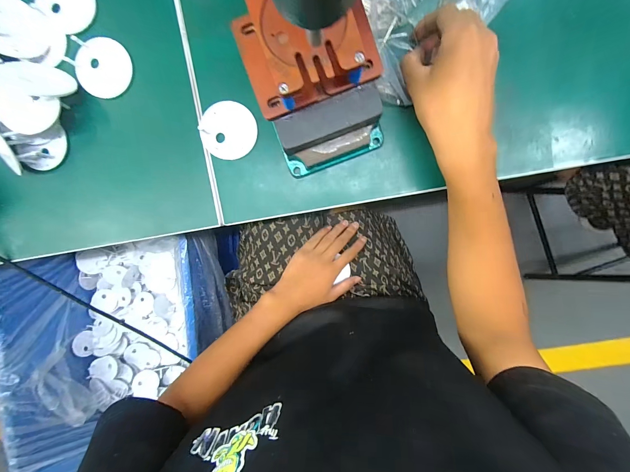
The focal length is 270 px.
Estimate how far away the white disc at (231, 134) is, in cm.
31.2
